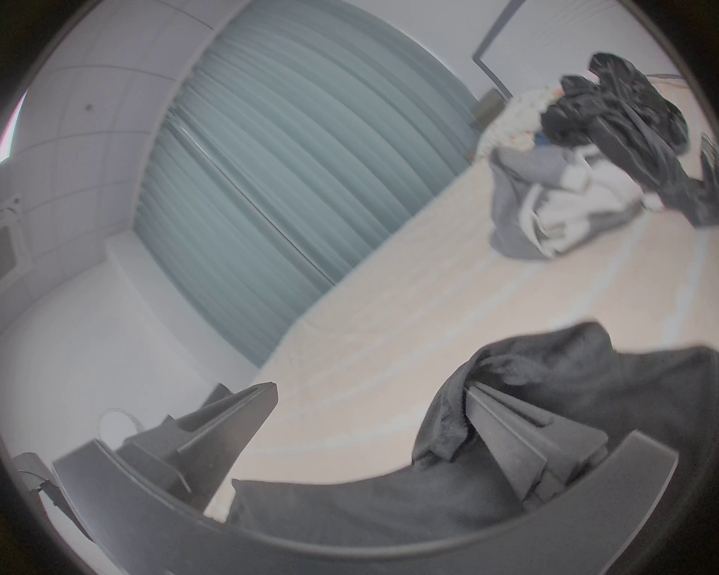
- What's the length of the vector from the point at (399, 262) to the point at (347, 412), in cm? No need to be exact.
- Roughly 42 centimetres
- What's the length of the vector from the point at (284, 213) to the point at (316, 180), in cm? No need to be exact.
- Roughly 35 centimetres
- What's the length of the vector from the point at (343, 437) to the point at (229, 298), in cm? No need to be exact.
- Roughly 207 centimetres
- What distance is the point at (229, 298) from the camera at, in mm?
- Roughly 1793 millimetres
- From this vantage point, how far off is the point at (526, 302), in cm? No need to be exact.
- Roughly 15 centimetres
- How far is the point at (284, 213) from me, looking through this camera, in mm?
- Roughly 1354 millimetres
